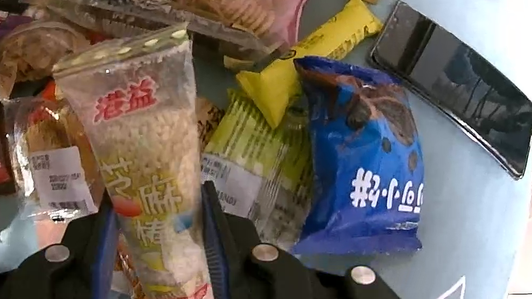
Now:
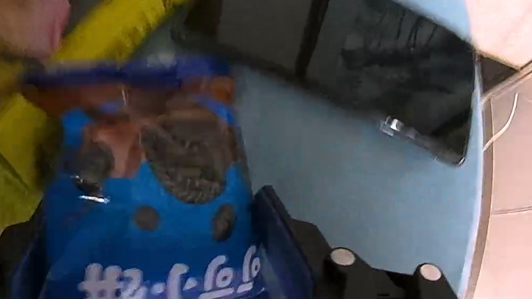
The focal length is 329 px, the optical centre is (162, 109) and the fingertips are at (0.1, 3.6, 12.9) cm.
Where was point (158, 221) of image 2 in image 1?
[390, 149]
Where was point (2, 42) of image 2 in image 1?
[250, 22]
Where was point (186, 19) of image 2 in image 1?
[376, 47]
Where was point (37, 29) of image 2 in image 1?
[281, 23]
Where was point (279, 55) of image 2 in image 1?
[424, 81]
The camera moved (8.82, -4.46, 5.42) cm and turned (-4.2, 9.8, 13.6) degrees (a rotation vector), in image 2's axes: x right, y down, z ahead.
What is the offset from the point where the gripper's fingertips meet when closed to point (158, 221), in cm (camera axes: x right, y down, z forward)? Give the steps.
Same point in image 1: (390, 149)
Lens distortion: too large to triangulate
Estimated depth ≈ 9.2 cm
Right of the camera ≈ -0.1 cm
Down from the camera ≈ 3.3 cm
From the fingertips = (right, down, depth) - fingertips = (-0.1, 3.3, 9.2) - (0.1, 3.6, 12.9) = (-0.2, -0.3, -3.7) cm
Would closing now pinch that exact spot? maybe
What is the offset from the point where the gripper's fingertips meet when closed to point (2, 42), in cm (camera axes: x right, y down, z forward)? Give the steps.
Same point in image 1: (250, 22)
Lens distortion: too large to triangulate
Estimated depth ≈ 15.1 cm
Right of the camera ≈ -8.1 cm
Down from the camera ≈ -3.4 cm
From the fingertips = (right, down, depth) - fingertips = (-8.1, -3.4, 15.1) - (0.1, 3.6, 12.9) = (-8.2, -7.0, 2.2) cm
Would closing now pinch that exact spot? no
